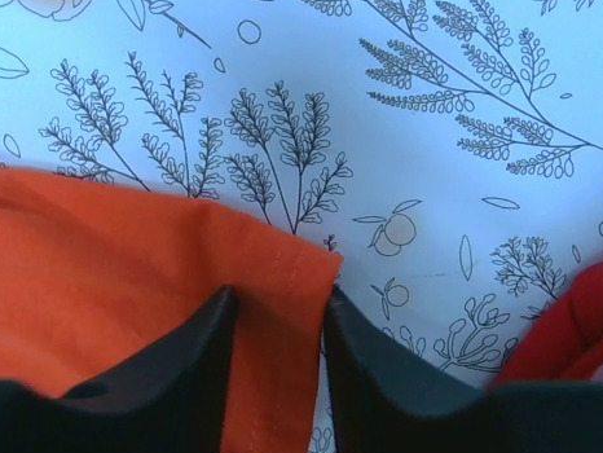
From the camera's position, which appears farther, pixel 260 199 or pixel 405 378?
pixel 260 199

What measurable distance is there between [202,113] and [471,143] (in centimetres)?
7.5

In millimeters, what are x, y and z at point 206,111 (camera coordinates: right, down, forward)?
(-26, -32, 140)

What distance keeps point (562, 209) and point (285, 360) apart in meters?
0.091

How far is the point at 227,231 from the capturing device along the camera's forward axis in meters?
0.142

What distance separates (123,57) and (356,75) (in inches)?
2.49

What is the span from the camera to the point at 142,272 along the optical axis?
14.4cm

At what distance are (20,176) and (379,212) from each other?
0.102 m

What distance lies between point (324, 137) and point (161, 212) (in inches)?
1.97

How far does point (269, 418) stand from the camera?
156 millimetres

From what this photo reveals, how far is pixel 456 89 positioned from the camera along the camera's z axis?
0.139m

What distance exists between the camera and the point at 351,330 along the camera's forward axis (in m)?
0.107

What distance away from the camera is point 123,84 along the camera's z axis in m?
0.137

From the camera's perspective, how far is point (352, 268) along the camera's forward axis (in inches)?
5.97

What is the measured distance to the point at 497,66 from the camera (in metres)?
0.138

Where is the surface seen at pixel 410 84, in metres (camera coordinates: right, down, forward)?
(0.029, -0.038, 0.139)

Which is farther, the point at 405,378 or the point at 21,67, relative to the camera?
the point at 21,67

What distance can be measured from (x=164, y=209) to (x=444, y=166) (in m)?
0.079

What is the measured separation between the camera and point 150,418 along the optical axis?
0.168 feet

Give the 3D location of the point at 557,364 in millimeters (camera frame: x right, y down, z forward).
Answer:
(74, 40, 149)

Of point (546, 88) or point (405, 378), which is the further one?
point (546, 88)
